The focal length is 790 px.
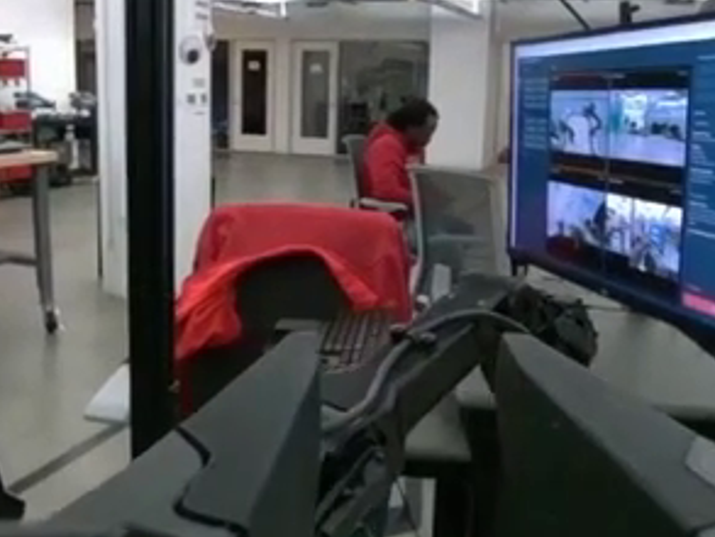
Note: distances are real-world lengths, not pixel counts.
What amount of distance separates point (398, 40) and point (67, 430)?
374.5 centimetres

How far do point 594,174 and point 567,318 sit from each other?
78.2cm

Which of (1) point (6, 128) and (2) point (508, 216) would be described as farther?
(1) point (6, 128)

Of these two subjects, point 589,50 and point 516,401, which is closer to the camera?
point 516,401

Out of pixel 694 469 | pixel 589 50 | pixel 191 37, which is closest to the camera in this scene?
pixel 694 469

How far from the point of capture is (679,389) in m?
1.23

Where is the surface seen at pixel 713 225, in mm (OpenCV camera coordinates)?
(459, -56, 1030)

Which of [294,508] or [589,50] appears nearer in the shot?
[294,508]

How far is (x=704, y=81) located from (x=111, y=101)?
13.629ft

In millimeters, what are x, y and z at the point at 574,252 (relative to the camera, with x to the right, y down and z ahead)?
(372, -29, 1370)

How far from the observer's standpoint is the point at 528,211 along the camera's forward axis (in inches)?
60.17

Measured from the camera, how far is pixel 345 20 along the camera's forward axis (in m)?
5.63

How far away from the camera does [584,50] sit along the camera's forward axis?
1284 mm

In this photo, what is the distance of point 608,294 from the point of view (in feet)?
4.20

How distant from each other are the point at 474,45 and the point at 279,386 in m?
5.96

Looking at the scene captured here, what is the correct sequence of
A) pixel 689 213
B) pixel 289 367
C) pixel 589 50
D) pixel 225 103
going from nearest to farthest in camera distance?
pixel 289 367, pixel 689 213, pixel 589 50, pixel 225 103

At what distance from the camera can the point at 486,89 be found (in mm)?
5805

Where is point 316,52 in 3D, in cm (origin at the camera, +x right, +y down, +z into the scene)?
(-30.4, -156.8, 565.9)

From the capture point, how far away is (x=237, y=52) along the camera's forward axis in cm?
556.8

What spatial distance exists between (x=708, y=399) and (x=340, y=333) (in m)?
0.69

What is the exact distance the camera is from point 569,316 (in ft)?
1.88

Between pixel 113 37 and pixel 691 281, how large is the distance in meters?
4.04

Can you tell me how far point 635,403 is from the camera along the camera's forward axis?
8.2 cm
